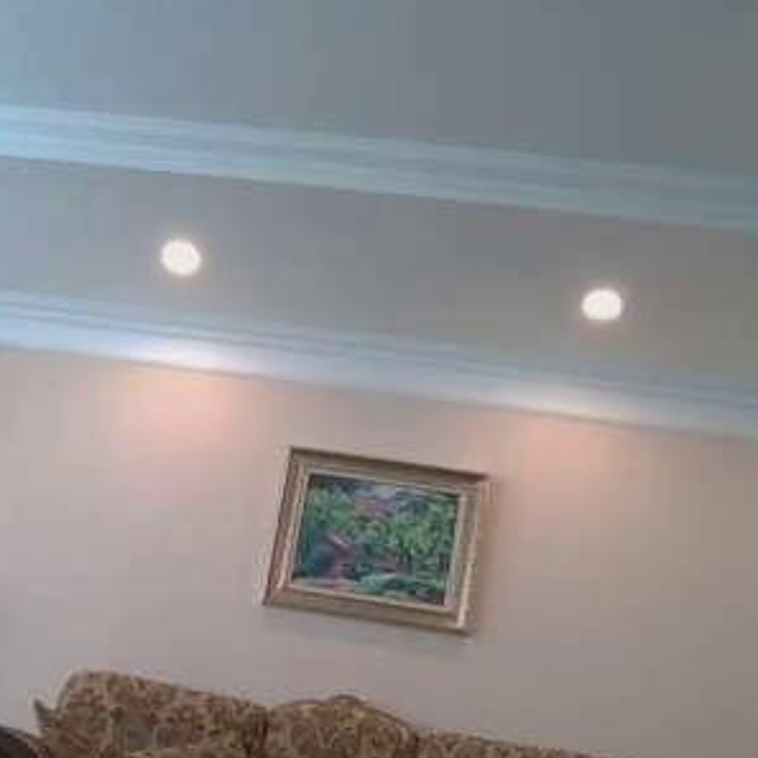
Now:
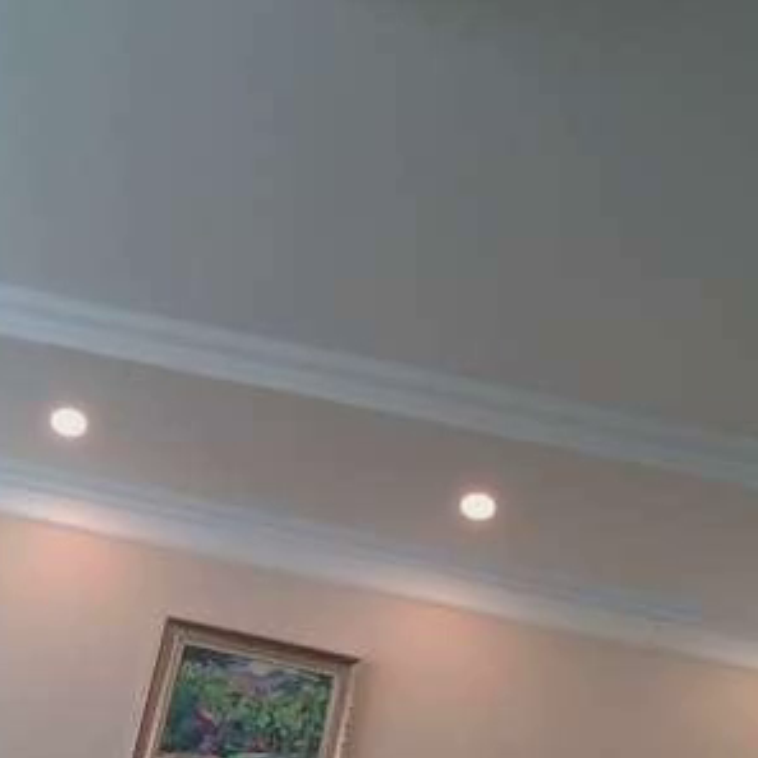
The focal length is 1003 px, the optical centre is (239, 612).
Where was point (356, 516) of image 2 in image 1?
[475, 330]
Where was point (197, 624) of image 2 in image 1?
[321, 451]
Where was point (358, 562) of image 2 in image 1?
[480, 379]
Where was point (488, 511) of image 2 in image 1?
[614, 309]
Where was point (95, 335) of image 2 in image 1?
[204, 156]
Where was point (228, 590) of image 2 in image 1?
[350, 417]
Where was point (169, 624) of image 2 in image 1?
[293, 454]
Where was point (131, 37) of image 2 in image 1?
out of view
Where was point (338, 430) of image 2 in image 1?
[454, 232]
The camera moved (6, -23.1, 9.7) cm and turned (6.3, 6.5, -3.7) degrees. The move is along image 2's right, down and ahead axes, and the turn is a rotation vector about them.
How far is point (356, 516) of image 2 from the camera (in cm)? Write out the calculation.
Same point in image 1: (475, 330)
Lens distortion: small
Corrected for the turn = (475, 330) rotated by (-6.3, -6.5, 3.7) degrees = (367, 462)
Parallax in y = 462 - 516 = -54 px
Pixels from centre = 462 - 612 = -150 px
Depth = (focal length * move down - pixels from centre * move ahead) / parallax = (1003 * (-23.1) - (-150) * 9.7) / (-54) = (-23169.3 - (-1455)) / (-54) = -21714.3 / (-54) = 402.1 cm
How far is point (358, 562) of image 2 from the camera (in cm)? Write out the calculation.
Same point in image 1: (480, 379)
Lens distortion: small
Corrected for the turn = (480, 379) rotated by (-6.3, -6.5, 3.7) degrees = (369, 508)
Parallax in y = 508 - 562 = -54 px
Pixels from centre = 508 - 612 = -104 px
Depth = (focal length * move down - pixels from centre * move ahead) / parallax = (1003 * (-23.1) - (-104) * 9.7) / (-54) = (-23169.3 - (-1008.8)) / (-54) = -22160.5 / (-54) = 410.4 cm
